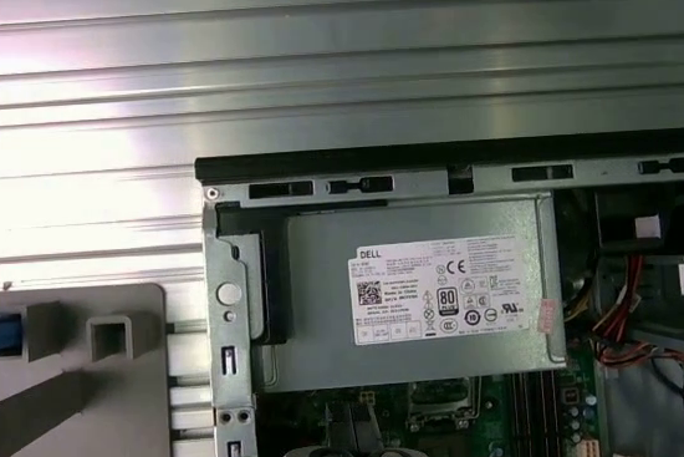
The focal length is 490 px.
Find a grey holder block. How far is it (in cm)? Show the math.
Location: (129, 334)
Opposite edges: (87, 340), (158, 333)
Size in pixels = sqrt((158 - 87)**2 + (340 - 333)**2) = 71 px
Real size ~ 5.1 cm
Distance = focal length * real size / size in pixels = 490 * 5.1 / 71 = 35.2 cm
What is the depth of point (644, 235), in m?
0.223
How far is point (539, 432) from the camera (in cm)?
34.9
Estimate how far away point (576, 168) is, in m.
0.210
